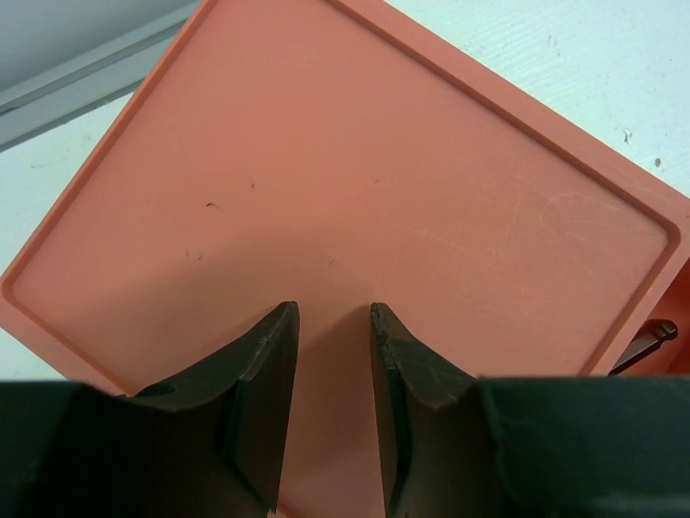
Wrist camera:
### Which object, the point at 510,350 or the point at 243,500, has more distance to the camera?
The point at 510,350.

### Please tell me the depth of the point at 254,274 as seen from the camera.
About 16 centimetres.

### Distance of the point at 204,26 from the lens?
About 16 centimetres.

### So how far away from us is the point at 226,52 in this picture?
About 16 centimetres.

### Please tell me the depth of the point at 557,175 as seen from the camera.
About 15 centimetres.

